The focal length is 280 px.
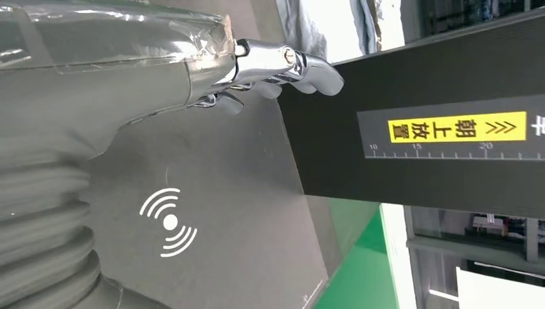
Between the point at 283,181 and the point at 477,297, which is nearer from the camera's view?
the point at 283,181

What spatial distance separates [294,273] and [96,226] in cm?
23.9

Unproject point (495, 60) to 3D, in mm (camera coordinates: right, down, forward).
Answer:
(154, -67, 189)

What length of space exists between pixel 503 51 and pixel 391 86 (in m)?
0.076

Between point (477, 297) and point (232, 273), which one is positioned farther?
point (477, 297)

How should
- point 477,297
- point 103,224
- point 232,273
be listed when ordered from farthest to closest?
point 477,297 → point 232,273 → point 103,224

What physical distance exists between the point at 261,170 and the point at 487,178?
0.205 meters

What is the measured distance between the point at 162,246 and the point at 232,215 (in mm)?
74

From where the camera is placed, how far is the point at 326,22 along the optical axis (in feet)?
1.120

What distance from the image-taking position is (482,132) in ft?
0.692

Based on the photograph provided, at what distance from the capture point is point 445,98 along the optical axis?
21.7cm

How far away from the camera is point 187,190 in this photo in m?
0.235

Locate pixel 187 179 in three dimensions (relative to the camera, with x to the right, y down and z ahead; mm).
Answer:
(-73, 20, 236)

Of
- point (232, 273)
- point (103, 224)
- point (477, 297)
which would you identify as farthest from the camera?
point (477, 297)

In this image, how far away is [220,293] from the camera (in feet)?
0.837

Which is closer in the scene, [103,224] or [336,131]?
[103,224]

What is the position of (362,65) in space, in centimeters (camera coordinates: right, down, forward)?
(8.0, -8.2, 24.8)

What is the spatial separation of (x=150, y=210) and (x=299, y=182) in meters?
0.194

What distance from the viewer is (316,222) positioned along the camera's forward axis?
1.267ft

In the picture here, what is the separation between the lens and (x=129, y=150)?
0.653 ft

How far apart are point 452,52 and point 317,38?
0.165 meters

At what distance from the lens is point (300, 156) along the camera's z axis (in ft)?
1.110

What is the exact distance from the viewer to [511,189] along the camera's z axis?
21.4cm
